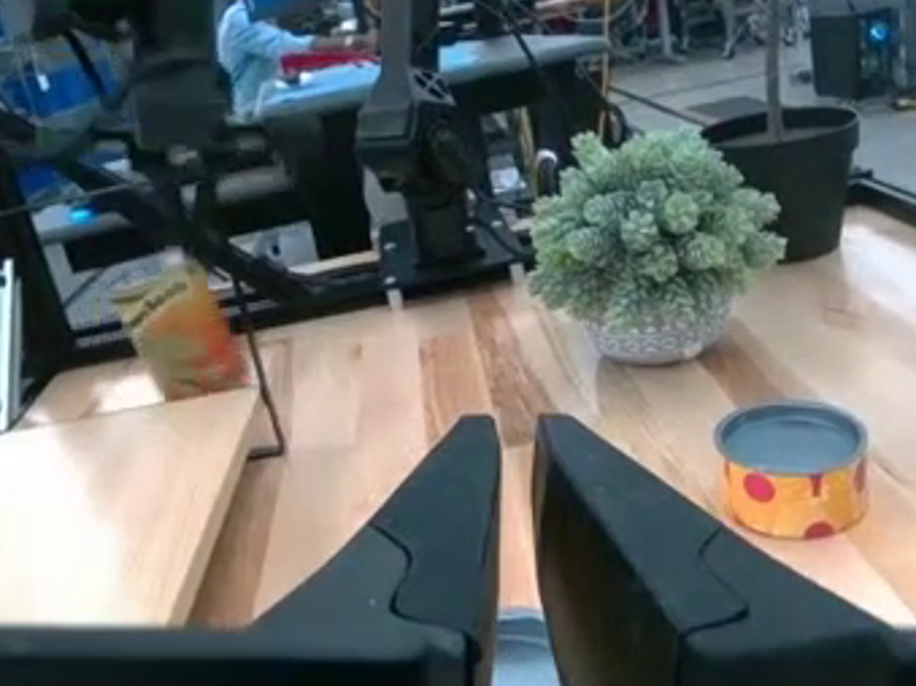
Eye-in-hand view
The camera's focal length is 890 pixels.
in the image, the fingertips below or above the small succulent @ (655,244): below
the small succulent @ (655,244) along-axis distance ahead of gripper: 37.1 cm
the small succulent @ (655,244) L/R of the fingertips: right
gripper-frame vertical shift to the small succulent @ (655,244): 8.4 cm down
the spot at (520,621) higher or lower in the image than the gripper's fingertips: lower
